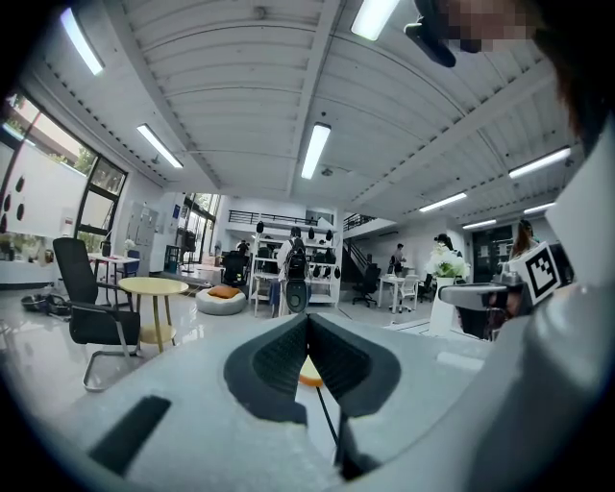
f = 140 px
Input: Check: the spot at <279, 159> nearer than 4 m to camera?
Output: Yes
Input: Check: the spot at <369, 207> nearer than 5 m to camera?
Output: Yes
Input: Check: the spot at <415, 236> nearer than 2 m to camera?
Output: No
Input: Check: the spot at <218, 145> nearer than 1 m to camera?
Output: No
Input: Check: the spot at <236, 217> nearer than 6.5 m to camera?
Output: Yes
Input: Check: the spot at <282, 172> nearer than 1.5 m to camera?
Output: No
